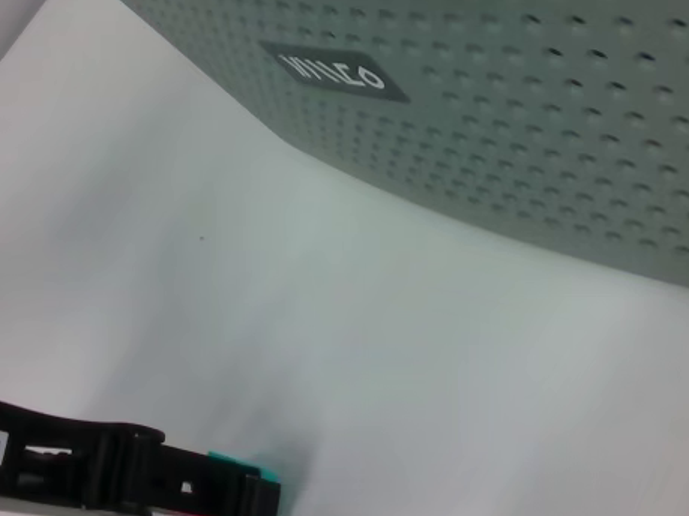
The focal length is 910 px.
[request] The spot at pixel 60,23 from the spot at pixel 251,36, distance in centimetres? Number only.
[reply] 45.6
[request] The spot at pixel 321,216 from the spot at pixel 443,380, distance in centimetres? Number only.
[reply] 10.9
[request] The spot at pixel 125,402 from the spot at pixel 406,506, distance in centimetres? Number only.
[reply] 16.7
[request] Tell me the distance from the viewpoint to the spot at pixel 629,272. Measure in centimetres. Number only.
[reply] 28.1
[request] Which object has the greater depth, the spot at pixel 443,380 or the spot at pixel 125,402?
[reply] spot at pixel 125,402
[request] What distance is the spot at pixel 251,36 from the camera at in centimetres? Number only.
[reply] 28.0
